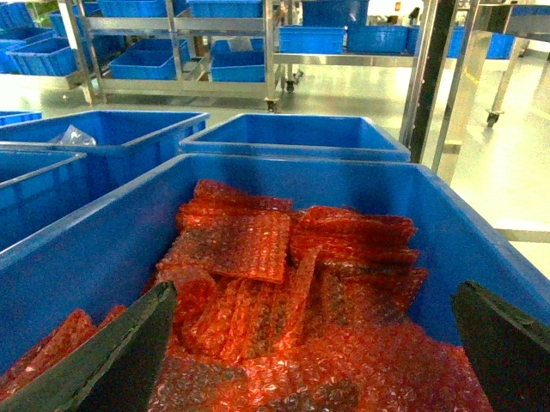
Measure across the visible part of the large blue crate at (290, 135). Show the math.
Actual size ≈ 34.5 cm
Edges: (201, 132), (395, 139)
Size in pixels = √((395 - 201)² + (139 - 132)²) = 194 px
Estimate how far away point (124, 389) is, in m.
0.074
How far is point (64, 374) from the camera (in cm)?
6.4
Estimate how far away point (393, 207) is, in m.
0.489
